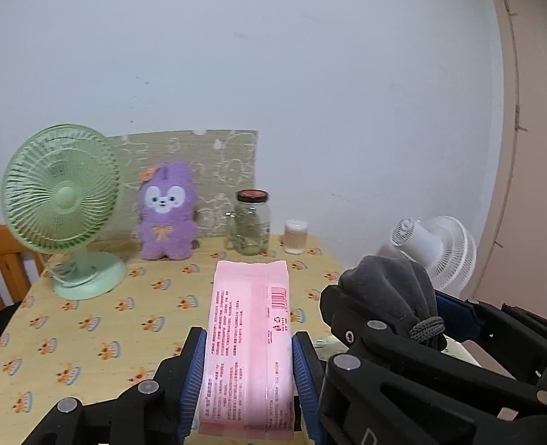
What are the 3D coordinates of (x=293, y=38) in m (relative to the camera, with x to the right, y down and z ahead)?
(0.061, -0.476, 0.595)

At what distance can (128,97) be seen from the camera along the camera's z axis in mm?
539

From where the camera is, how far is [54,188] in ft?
1.034

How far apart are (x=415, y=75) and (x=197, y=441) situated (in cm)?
101.9

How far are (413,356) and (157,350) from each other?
1.225 ft

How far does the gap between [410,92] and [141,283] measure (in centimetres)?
90.9

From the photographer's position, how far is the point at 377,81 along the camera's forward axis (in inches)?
27.22

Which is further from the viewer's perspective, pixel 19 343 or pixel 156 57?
pixel 156 57

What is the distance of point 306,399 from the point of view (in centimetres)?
7.1

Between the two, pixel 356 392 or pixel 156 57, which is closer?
pixel 356 392

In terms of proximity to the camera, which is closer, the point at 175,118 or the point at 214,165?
the point at 175,118

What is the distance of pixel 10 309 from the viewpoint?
1.782 ft

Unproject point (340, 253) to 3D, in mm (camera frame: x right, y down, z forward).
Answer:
(212, 93, 854)

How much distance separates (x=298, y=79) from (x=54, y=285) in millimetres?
741

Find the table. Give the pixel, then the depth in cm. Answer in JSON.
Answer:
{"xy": [74, 346], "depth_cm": 31.1}

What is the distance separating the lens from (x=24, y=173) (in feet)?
0.914

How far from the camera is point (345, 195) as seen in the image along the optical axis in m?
0.790

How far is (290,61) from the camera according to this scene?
2.025ft
